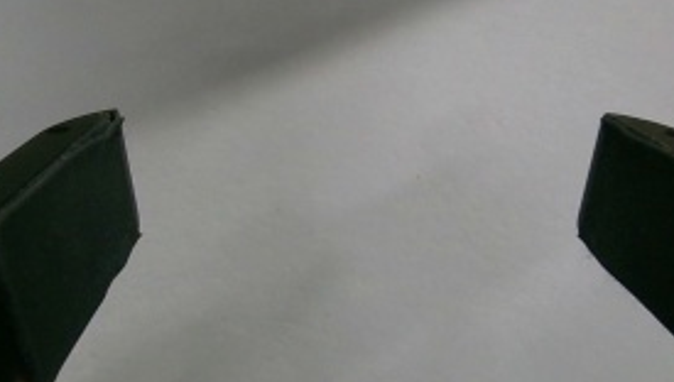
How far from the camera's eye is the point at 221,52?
0.597ft

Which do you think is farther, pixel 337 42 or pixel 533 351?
pixel 337 42

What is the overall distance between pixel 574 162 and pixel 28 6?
19.5cm

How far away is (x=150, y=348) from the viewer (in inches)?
5.46

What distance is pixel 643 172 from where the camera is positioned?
3.28 inches

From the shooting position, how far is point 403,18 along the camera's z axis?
0.193 metres

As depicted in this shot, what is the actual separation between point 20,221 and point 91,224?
16 millimetres

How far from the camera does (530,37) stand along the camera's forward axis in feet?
0.629

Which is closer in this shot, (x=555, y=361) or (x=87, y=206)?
(x=87, y=206)

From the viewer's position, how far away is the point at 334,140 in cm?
16.9

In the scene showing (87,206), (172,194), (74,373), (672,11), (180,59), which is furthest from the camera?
(672,11)

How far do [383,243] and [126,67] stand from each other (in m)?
0.104

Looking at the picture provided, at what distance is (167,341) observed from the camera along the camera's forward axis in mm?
140

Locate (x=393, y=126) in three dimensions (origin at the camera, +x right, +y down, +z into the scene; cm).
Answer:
(1.8, -2.1, 17.3)

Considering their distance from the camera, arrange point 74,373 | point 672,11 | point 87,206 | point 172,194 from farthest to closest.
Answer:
point 672,11 → point 172,194 → point 74,373 → point 87,206

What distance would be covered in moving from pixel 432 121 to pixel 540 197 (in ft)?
0.135

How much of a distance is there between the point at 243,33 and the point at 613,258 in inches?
5.54

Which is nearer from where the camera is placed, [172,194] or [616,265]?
[616,265]

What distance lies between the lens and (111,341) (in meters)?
0.139

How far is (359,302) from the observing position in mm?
148

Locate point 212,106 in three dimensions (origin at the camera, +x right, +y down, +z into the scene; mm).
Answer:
(-41, -28, 172)

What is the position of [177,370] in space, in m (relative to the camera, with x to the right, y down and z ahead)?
(-0.041, 0.047, 0.137)

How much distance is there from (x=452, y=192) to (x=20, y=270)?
0.404 feet
